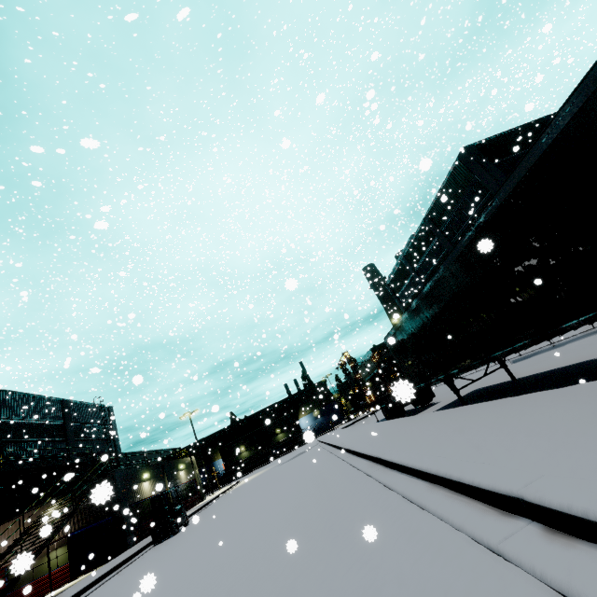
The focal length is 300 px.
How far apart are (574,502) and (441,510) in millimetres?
1746

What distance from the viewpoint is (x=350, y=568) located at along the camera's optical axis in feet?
11.0

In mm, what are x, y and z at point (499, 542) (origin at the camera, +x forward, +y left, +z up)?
(2402, -1618, -1963)

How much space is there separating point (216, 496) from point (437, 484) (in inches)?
1232

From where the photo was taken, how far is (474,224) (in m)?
6.81

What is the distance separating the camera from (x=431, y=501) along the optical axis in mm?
3777

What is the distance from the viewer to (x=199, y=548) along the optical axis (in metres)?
9.03

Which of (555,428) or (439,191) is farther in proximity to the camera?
(439,191)

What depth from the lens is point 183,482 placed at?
31219 millimetres

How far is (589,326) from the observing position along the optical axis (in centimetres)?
1169

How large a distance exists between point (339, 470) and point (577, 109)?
10.6 m

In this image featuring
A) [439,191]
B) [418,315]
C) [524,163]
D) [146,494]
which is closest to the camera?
[524,163]

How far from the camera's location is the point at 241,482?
36875 mm

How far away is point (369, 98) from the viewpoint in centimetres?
375

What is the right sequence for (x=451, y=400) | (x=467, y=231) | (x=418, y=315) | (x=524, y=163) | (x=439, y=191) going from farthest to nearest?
(x=439, y=191) → (x=451, y=400) → (x=418, y=315) → (x=467, y=231) → (x=524, y=163)

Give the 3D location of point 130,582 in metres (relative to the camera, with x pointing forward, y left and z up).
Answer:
(9.34, 5.27, -8.88)

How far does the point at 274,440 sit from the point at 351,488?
2387 inches

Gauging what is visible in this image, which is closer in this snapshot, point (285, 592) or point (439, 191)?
point (285, 592)

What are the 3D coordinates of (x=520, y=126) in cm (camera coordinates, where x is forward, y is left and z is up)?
(2523, -1881, 1455)

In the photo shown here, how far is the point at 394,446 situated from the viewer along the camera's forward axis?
758 cm

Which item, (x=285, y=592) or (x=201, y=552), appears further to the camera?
(x=201, y=552)

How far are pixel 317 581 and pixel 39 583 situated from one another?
2689cm

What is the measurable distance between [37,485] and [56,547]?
7367 millimetres
